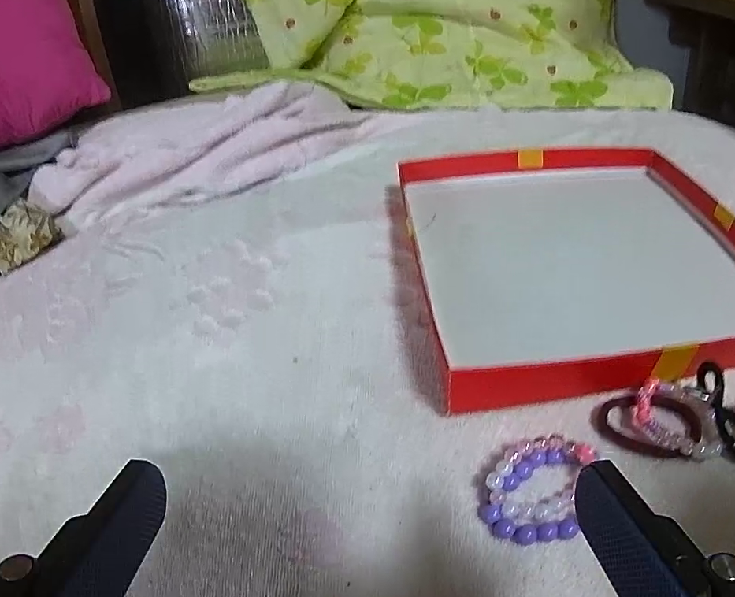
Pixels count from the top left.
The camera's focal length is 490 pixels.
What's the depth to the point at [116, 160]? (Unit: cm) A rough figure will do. About 57 cm.
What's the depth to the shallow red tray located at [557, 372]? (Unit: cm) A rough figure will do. About 22 cm.
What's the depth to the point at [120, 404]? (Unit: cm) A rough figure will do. About 28 cm.
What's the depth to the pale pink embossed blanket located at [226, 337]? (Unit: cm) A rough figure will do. About 32 cm.
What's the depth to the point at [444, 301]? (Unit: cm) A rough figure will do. About 31 cm.
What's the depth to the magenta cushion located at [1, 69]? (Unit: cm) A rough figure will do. About 55 cm.
